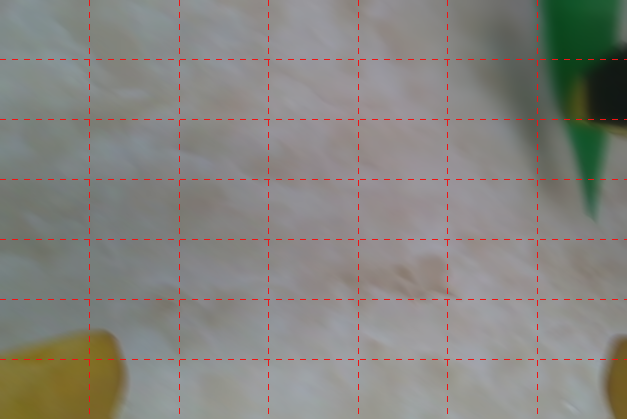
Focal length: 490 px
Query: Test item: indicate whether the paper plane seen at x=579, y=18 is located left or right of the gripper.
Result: right
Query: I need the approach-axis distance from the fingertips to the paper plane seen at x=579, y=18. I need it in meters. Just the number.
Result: 0.315
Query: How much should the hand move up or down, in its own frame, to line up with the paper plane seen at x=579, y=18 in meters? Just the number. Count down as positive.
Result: -0.023
